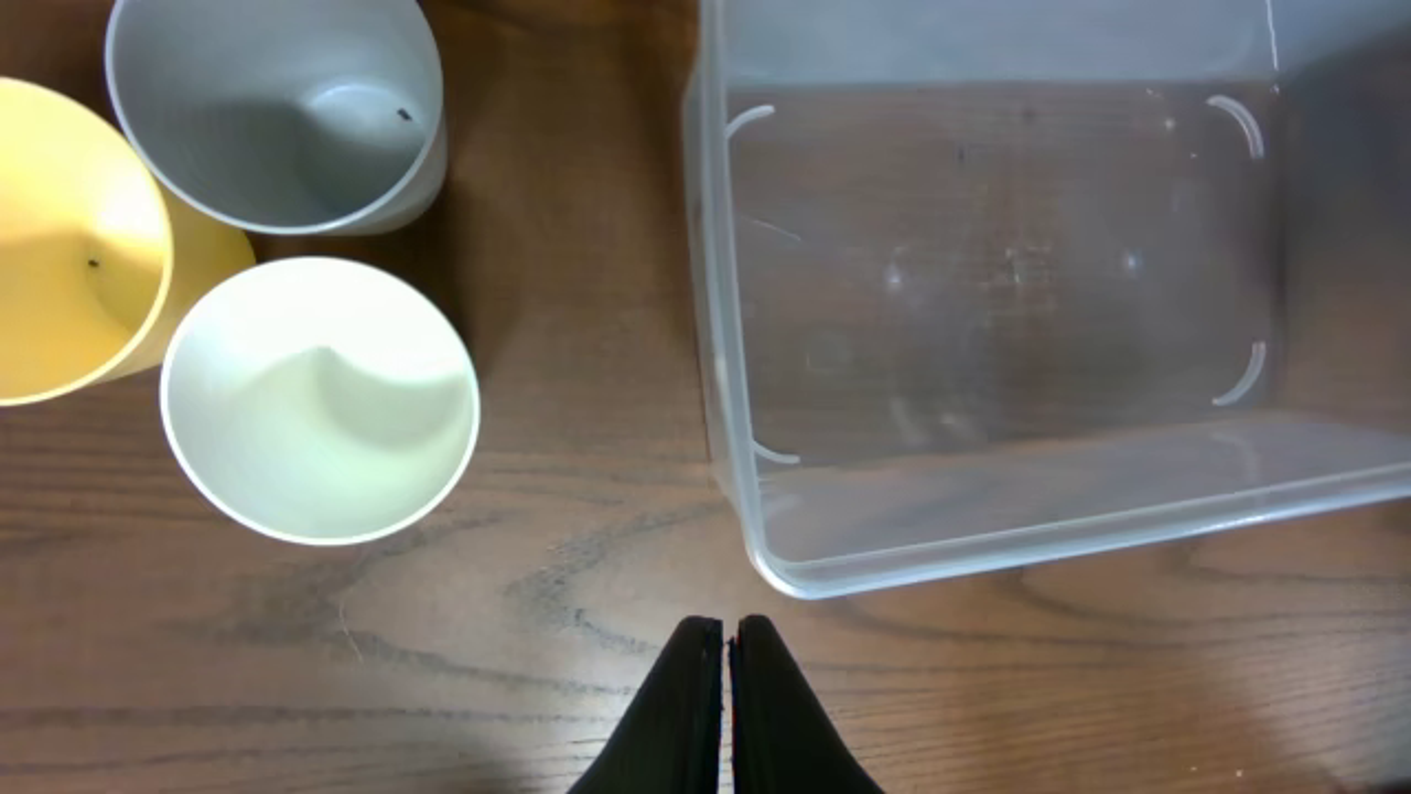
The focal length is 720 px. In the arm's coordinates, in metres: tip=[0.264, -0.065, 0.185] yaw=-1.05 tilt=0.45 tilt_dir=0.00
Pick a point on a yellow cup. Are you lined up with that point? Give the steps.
Yellow cup: pixel (115, 254)
Where the gripper would land: (594, 448)
Error right in the image ~ -0.161 m
Error up in the image ~ 0.071 m
Image right, in the arm's axes = (cos(yaw), sin(yaw)) = (cos(-1.05), sin(-1.05)) = (0.498, -0.867)
Image up, in the arm's axes = (-sin(yaw), cos(yaw)) = (0.867, 0.498)
Move = error right * image right + error up * image up = -0.161 * (0.498, -0.867) + 0.071 * (0.867, 0.498) = (-0.019, 0.175) m
Goal = tip + move = (0.264, -0.065) + (-0.019, 0.175) = (0.245, 0.110) m
Length of the move = sqrt((-0.019)**2 + 0.175**2) = 0.176 m
Lined up (within 0.02 m)? 0.176 >= 0.02, so no
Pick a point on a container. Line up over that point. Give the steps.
Container: pixel (1050, 201)
Where the gripper would land: (594, 448)
Error right in the image ~ 0.203 m
Error up in the image ~ 0.107 m
Image right, in the arm's axes = (cos(yaw), sin(yaw)) = (cos(-1.05), sin(-1.05)) = (0.498, -0.867)
Image up, in the arm's axes = (-sin(yaw), cos(yaw)) = (0.867, 0.498)
Move = error right * image right + error up * image up = 0.203 * (0.498, -0.867) + 0.107 * (0.867, 0.498) = (0.194, -0.123) m
Goal = tip + move = (0.264, -0.065) + (0.194, -0.123) = (0.458, -0.188) m
Length of the move = sqrt(0.194**2 + (-0.123)**2) = 0.230 m
Lined up before the move (within 0.02 m)? 0.230 >= 0.02, so no
